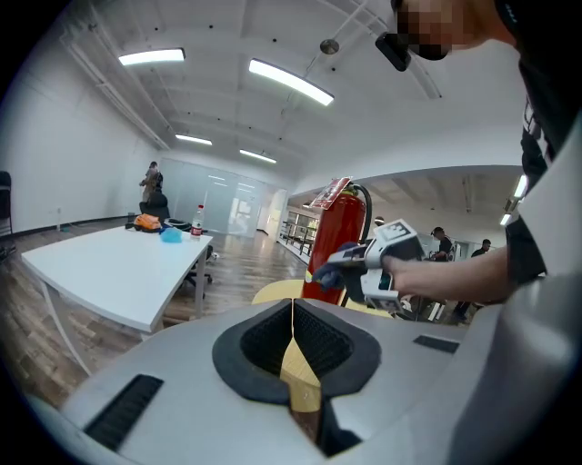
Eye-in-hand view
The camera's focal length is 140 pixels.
Along the viewing direction, how far away is pixel (335, 156) in m?
=> 3.32 m.
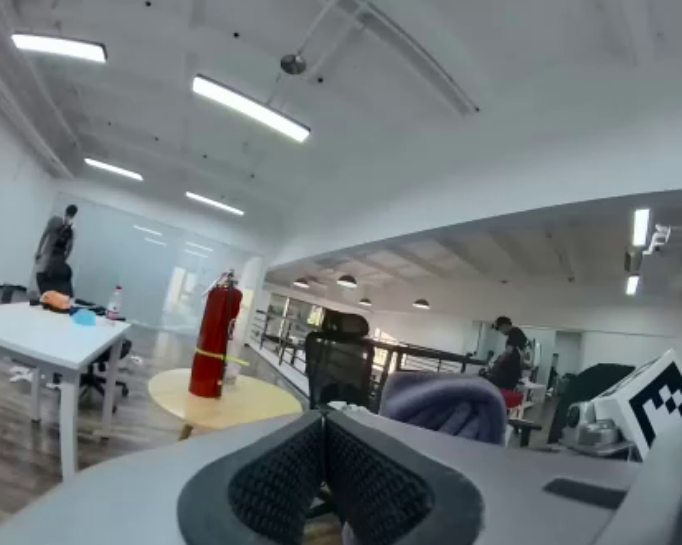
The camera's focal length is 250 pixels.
Along the viewing direction, how far away is pixel (408, 119) in m?
=> 2.92 m.
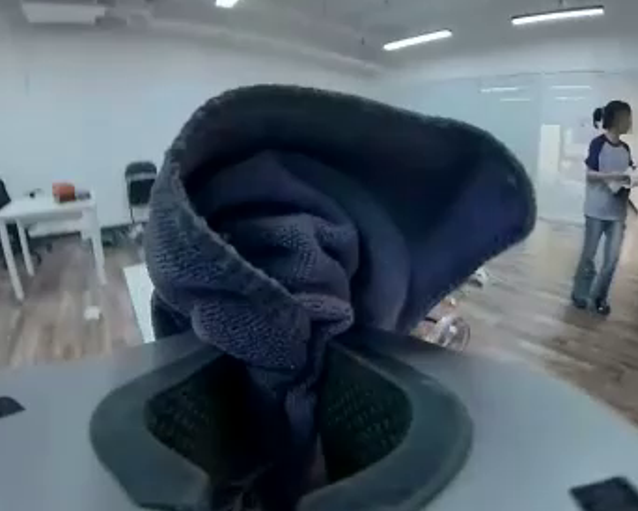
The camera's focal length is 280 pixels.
Along the viewing direction, how far away is pixel (45, 120) in m?
=> 2.32 m.
